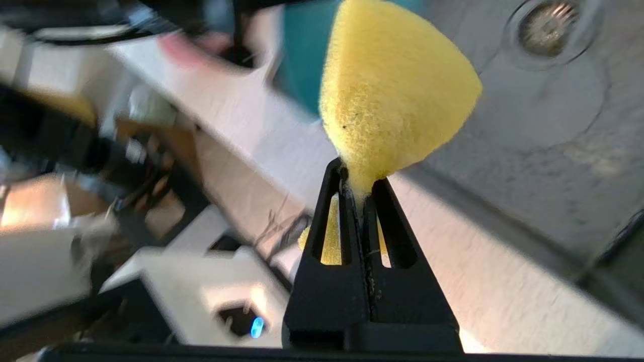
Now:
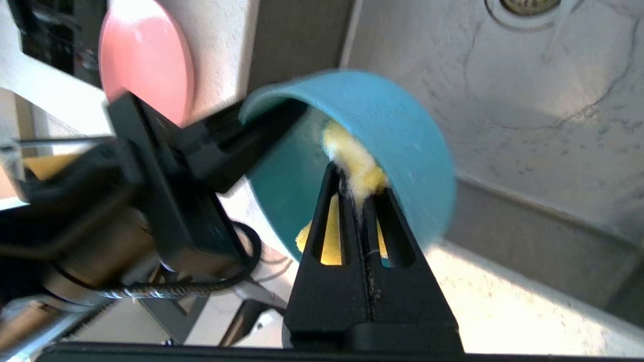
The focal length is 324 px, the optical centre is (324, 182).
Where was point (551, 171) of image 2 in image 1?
[528, 190]
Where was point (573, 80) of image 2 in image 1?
[560, 117]
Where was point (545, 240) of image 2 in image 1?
[512, 248]
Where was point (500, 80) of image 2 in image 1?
[501, 105]
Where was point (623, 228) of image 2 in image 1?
[578, 251]
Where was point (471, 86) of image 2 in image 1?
[476, 105]
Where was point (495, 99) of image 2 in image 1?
[494, 120]
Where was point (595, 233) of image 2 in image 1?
[555, 252]
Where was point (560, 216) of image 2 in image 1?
[529, 232]
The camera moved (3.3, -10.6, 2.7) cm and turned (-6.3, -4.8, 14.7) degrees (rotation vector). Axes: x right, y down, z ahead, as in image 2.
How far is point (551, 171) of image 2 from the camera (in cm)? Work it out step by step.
Same point in image 1: (528, 190)
Lens distortion: small
With the camera's turn undone = (528, 190) rotated by (6.3, 4.8, -14.7) degrees = (561, 95)
Disparity in y = 95 − 171 = -76 px
Pixels from centre = 95 − 182 = -87 px
Depth = (focal length × move down − pixels from centre × move ahead) / disparity = (324 × (-10.6) − (-87) × 2.7) / (-76) = (-3434.4 − (-234.9)) / (-76) = -3199.5 / (-76) = 42.1 cm
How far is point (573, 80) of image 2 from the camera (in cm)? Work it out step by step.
Same point in image 1: (560, 117)
Lens distortion: small
With the camera's turn undone = (560, 117) rotated by (6.3, 4.8, -14.7) degrees = (583, 5)
Disparity in y = 5 − 80 = -75 px
Pixels from centre = 5 − 182 = -177 px
Depth = (focal length × move down − pixels from centre × move ahead) / disparity = (324 × (-10.6) − (-177) × 2.7) / (-75) = (-3434.4 − (-477.9)) / (-75) = -2956.5 / (-75) = 39.4 cm
